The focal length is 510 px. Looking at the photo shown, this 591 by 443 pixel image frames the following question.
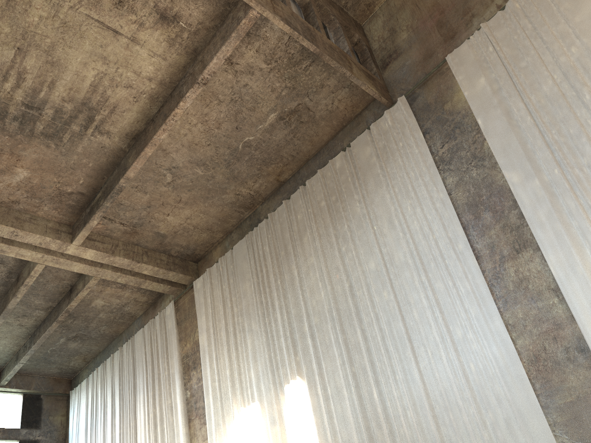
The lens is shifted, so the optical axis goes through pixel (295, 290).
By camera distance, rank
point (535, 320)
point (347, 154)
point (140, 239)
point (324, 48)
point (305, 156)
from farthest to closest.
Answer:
point (140, 239) → point (305, 156) → point (347, 154) → point (324, 48) → point (535, 320)

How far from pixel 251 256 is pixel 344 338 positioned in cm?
393

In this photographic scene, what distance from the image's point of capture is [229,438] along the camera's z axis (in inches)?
459

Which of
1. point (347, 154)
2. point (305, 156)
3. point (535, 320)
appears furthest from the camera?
point (305, 156)

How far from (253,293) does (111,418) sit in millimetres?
7625

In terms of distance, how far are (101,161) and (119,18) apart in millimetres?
3337

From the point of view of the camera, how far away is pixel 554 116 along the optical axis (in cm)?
766

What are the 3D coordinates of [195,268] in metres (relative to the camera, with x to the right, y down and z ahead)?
(-2.91, -0.63, 14.76)

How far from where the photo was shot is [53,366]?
18960 millimetres

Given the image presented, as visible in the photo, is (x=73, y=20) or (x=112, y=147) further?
(x=112, y=147)

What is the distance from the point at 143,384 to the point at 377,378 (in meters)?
8.83

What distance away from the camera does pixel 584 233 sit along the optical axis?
22.8 feet

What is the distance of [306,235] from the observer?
1128cm

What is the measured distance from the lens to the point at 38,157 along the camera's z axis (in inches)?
416

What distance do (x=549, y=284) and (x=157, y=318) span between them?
1149 centimetres

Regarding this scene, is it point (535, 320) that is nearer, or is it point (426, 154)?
point (535, 320)

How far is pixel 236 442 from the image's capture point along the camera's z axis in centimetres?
1139

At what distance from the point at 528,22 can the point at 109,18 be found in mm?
6895

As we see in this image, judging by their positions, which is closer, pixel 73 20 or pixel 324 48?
pixel 73 20

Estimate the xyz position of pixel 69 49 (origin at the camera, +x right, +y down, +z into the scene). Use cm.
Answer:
(-388, -414, 871)

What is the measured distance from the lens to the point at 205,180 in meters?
12.0

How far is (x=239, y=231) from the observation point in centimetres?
1362

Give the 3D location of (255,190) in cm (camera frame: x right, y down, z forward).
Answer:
(-100, -248, 1265)
